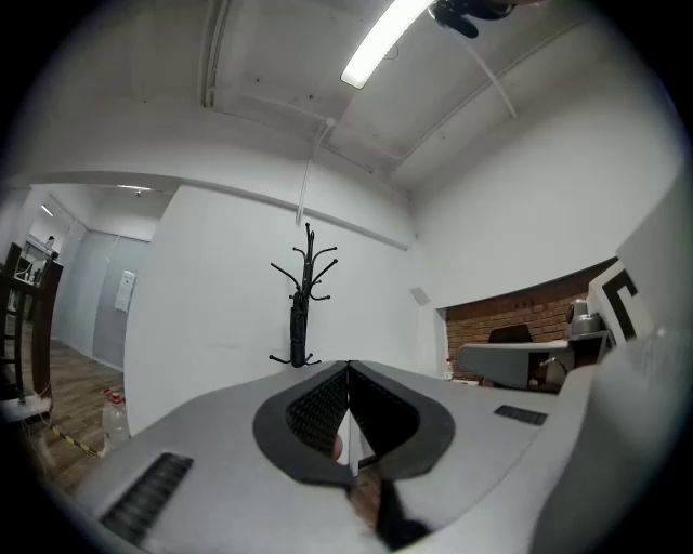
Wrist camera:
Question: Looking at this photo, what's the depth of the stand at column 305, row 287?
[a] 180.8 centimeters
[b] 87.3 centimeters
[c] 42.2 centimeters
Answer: [b]

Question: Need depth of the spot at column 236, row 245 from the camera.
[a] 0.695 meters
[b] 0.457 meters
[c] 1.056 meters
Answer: [c]

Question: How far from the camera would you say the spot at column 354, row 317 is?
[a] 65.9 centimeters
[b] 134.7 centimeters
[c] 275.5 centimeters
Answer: [b]

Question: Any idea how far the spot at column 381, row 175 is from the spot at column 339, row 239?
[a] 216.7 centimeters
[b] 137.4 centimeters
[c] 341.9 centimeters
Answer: [b]

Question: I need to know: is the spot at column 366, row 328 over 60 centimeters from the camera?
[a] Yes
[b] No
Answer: [a]

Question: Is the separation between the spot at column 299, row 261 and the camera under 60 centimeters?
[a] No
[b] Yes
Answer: [a]

